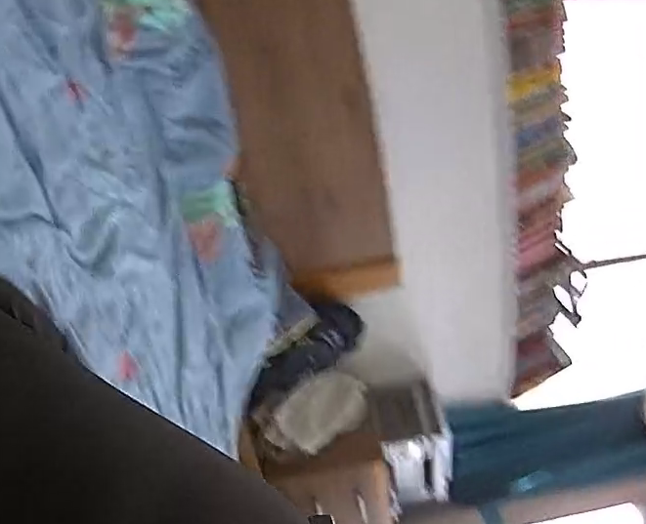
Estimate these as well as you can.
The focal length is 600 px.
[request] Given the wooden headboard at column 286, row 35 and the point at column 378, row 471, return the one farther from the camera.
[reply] The point at column 378, row 471
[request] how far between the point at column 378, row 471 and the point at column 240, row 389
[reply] Approx. 2.5 ft
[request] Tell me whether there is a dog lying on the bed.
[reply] No, there is no dog on the bed.
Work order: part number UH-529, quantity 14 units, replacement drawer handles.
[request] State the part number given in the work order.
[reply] The part number is UH-529.
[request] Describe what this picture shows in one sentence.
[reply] A tilted, slightly blurry view of a bedroom shows a bed with light blue patterned bedding, a brown wooden panel, a wooden cabinet, a row of books or magazines by a bright window, and a teal curtain.
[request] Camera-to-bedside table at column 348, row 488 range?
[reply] Approx. 6.6 ft
